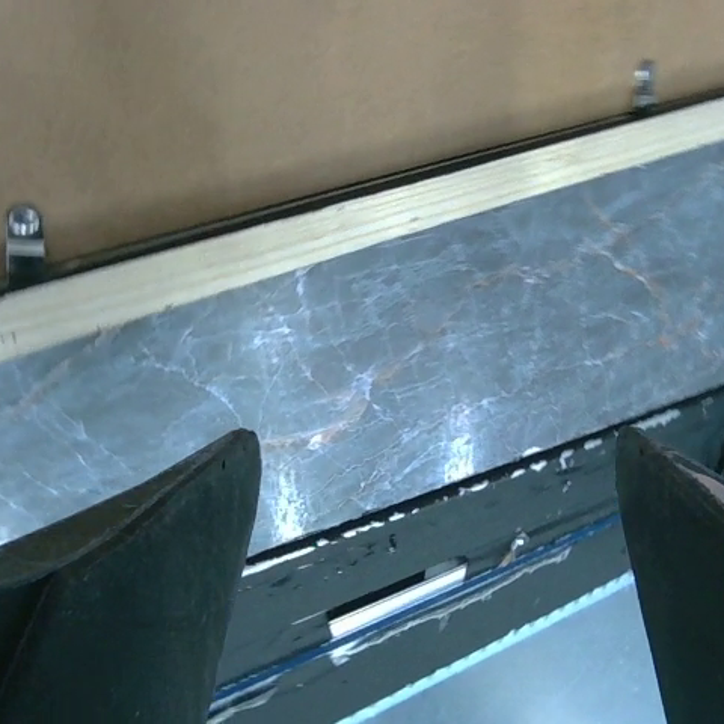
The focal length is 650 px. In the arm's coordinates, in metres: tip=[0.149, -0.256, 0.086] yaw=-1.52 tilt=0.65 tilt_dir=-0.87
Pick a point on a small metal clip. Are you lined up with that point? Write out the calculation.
Small metal clip: at (26, 242)
Spot straight below the gripper: (307, 320)
Gap right in the image ≈ -0.069 m
Gap up in the image ≈ 0.042 m
Image right, in the arm's axes = (cos(yaw), sin(yaw)) = (cos(-1.52), sin(-1.52)) = (0.051, -0.999)
Image up, in the arm's axes = (-sin(yaw), cos(yaw)) = (0.999, 0.051)
Move = gap right × image right + gap up × image up = -0.069 × (0.051, -0.999) + 0.042 × (0.999, 0.051) = (0.038, 0.071) m
Goal = tip + move = (0.149, -0.256) + (0.038, 0.071) = (0.187, -0.185) m
Length of the move = √(0.038² + 0.071²) = 0.081 m
Lined up (within 0.02 m)? 0.081 ≥ 0.02, so no
